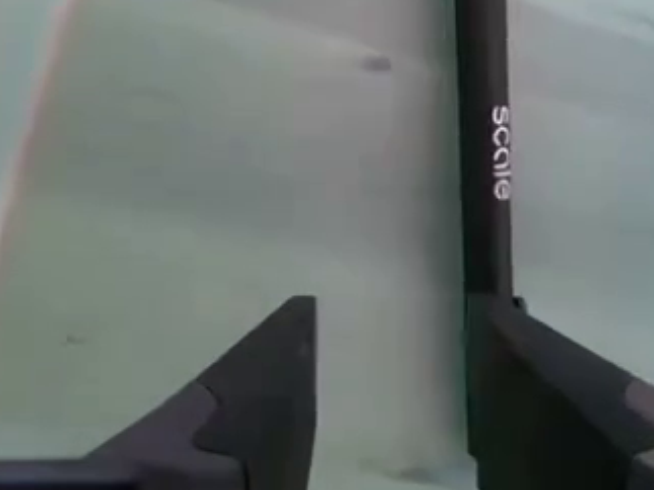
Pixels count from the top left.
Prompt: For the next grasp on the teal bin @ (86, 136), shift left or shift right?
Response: left

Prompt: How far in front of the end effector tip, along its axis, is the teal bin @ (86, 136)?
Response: 2.8cm

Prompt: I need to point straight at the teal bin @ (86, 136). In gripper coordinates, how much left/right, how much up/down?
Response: 5.9cm to the left / 2.5cm up

